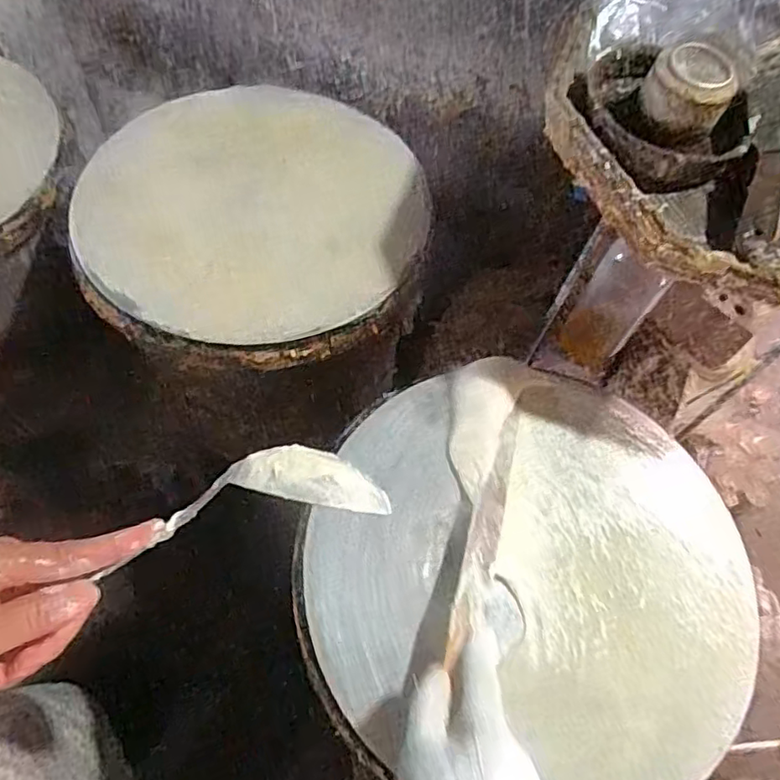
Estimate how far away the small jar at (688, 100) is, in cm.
49.0
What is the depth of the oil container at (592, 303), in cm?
73.8
